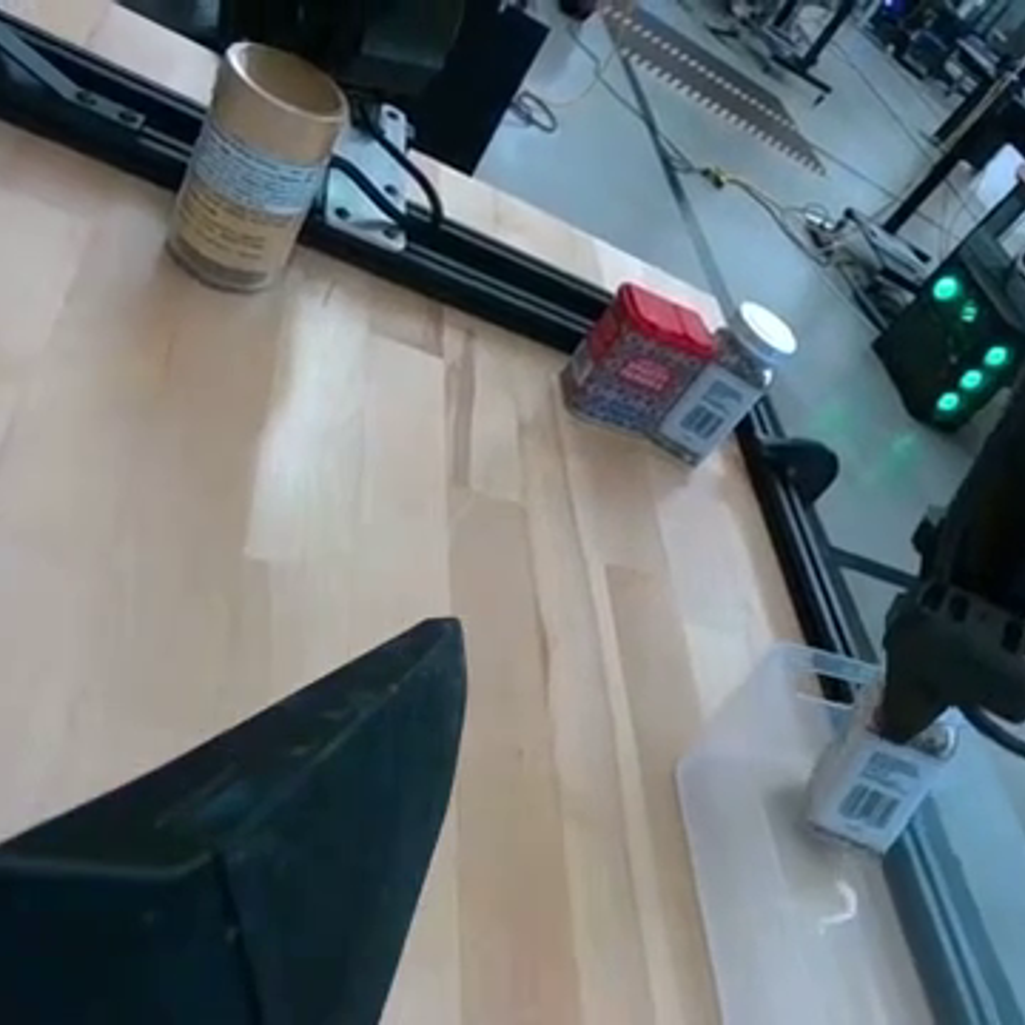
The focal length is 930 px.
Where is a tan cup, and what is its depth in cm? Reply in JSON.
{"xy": [277, 101], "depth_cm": 42.6}
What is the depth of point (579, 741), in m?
0.423
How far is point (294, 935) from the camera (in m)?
0.069
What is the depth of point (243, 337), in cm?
46.9
